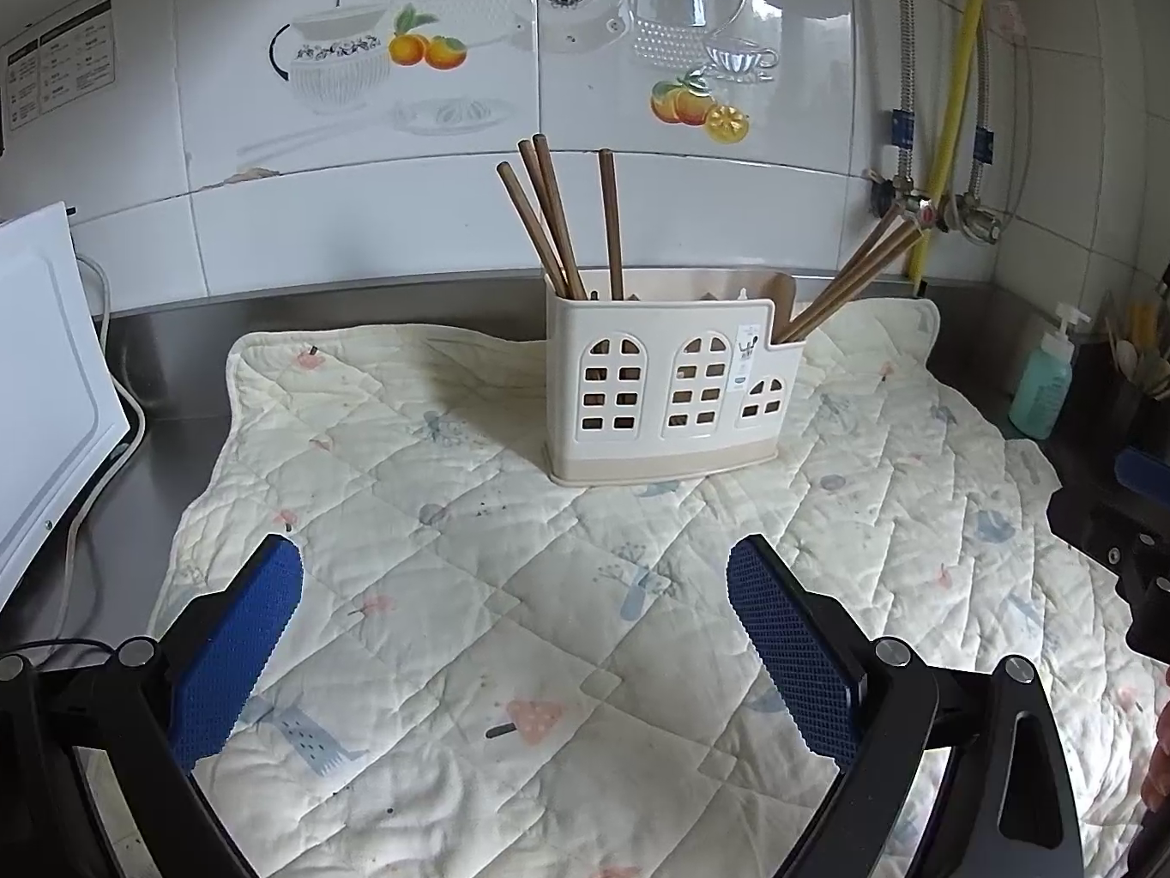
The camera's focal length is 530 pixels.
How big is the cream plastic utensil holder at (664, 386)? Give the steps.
True span: about 15.6 cm
Opposite edges: (672, 268), (677, 477)
Span in the image = sqrt((677 - 672)^2 + (477 - 268)^2) = 209 px
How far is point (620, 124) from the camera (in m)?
0.417
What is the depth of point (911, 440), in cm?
40.1
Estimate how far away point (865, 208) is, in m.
0.462
